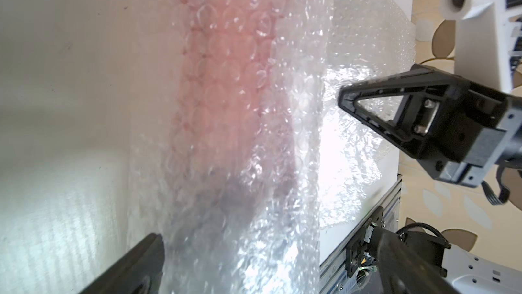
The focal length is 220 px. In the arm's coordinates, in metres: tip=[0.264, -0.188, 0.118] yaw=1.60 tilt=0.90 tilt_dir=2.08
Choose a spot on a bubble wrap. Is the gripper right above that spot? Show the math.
Bubble wrap: pixel (372, 31)
Where the gripper would land: (169, 182)
Error right in the image: about 0.377 m
Error up in the image: about 0.175 m
Image right, in the arm's axes = (cos(yaw), sin(yaw)) = (cos(1.60), sin(1.60)) = (-0.029, 1.000)
Image up, in the arm's axes = (-sin(yaw), cos(yaw)) = (-1.000, -0.029)
Move = error right * image right + error up * image up = 0.377 * (-0.029, 1.000) + 0.175 * (-1.000, -0.029) = (-0.186, 0.372) m
Goal = tip + move = (0.264, -0.188) + (-0.186, 0.372) = (0.078, 0.184) m
Length of the move = sqrt((-0.186)^2 + 0.372^2) = 0.416 m
Lined up (within 0.02 m)? 0.416 >= 0.02, so no
